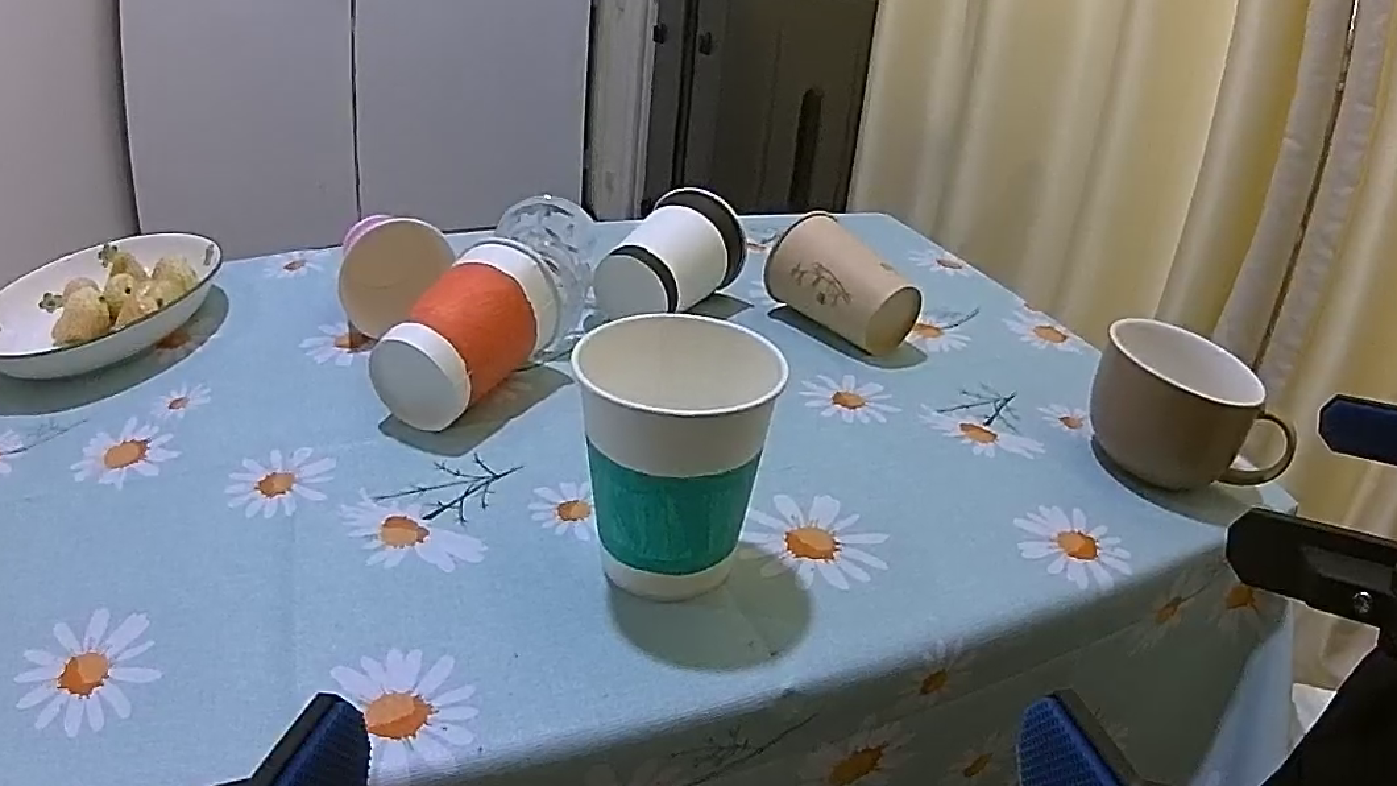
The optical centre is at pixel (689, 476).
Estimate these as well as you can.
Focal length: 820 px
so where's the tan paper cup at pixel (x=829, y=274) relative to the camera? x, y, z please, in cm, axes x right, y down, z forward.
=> [8.0, -12.5, 49.3]
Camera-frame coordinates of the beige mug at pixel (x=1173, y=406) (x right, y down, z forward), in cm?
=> [24.4, -3.6, 37.0]
